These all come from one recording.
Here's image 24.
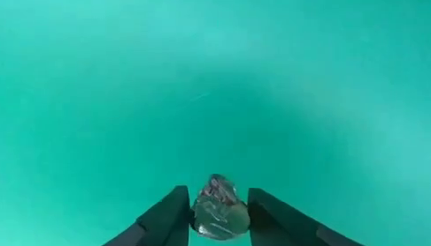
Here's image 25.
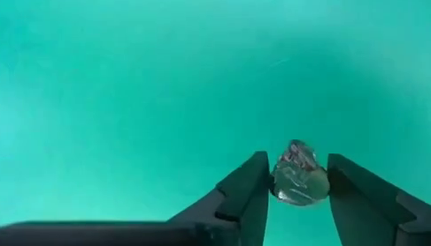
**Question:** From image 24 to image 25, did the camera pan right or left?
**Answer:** left

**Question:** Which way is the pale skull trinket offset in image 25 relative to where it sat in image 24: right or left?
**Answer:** right

